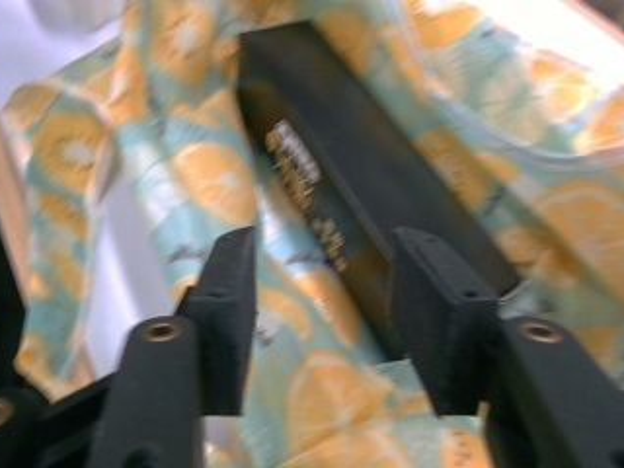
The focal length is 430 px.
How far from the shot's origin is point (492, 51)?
19.7 cm

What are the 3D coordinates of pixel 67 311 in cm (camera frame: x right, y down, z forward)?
(-10.4, 3.3, 17.4)

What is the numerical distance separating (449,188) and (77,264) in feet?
0.561

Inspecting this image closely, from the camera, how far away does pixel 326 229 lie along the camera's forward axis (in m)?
0.207

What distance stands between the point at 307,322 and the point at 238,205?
56mm

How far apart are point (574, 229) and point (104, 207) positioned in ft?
0.701

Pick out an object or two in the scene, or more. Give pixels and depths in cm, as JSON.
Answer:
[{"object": "patterned cloth", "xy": [73, 147], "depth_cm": 21.2}]

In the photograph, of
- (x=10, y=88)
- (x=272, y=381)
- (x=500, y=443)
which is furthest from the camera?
(x=10, y=88)

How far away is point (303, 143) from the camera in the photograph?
0.200 m

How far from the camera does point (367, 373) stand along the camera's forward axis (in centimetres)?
17.4

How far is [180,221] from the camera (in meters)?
0.152

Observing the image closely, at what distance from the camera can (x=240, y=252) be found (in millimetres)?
91

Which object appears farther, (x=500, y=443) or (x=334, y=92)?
(x=334, y=92)

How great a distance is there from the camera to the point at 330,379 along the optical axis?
15.4cm

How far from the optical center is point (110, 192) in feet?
0.715

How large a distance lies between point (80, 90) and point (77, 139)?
0.083ft

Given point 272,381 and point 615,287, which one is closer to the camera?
point 272,381

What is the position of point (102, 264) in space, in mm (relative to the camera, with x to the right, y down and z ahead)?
(-101, 14, 197)
